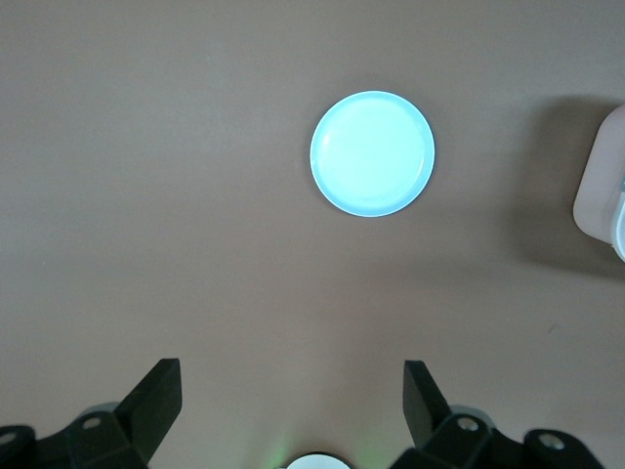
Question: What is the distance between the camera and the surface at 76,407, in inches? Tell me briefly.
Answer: Somewhere near 28.7 in.

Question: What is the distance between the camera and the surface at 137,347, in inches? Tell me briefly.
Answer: Somewhere near 27.2 in.

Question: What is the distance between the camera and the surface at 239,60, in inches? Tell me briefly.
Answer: Somewhere near 22.6 in.

